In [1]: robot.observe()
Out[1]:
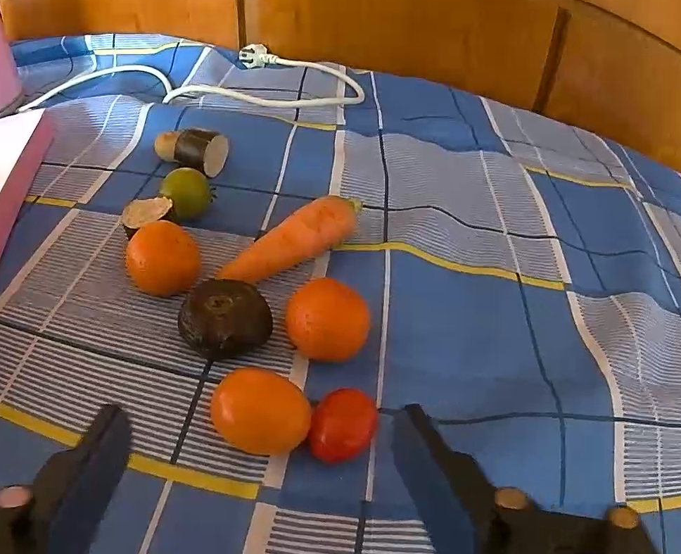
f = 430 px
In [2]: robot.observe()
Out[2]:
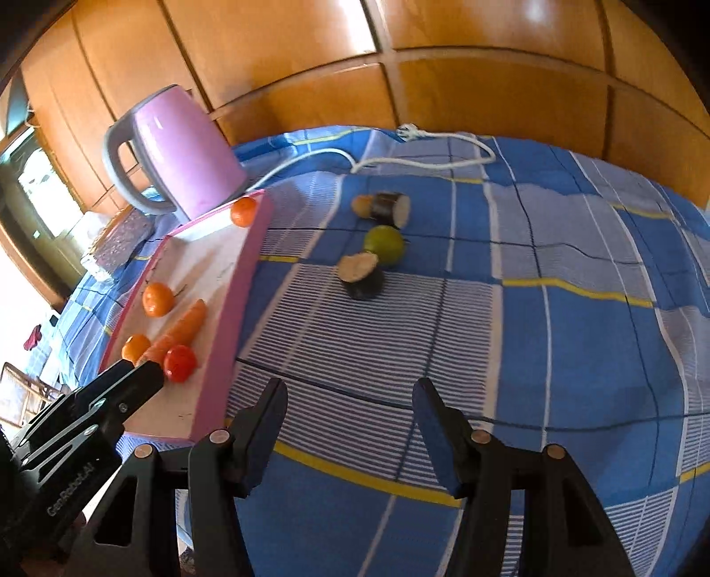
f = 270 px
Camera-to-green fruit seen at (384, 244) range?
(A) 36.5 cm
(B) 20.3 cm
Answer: B
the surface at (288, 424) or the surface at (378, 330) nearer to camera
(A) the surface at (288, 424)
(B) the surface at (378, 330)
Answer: A
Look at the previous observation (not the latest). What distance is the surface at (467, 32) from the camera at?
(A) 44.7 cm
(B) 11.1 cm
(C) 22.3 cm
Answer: A
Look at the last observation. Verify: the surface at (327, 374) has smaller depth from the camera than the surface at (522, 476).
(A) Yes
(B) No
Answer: B
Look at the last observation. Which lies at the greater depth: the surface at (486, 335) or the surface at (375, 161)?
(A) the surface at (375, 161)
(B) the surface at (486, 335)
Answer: A
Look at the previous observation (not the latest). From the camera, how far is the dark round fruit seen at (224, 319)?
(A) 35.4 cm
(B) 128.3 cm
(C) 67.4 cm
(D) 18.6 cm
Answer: D
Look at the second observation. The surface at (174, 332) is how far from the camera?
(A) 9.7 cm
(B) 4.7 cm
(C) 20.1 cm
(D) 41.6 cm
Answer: C
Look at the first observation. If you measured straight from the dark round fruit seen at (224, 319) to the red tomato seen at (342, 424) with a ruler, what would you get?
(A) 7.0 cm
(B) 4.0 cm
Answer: A
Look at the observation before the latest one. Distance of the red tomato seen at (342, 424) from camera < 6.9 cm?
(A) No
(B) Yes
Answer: A
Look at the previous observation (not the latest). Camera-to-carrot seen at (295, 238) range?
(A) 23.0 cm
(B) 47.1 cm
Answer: A
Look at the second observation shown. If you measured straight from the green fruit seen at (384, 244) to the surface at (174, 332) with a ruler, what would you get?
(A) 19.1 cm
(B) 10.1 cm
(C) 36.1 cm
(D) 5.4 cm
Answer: A
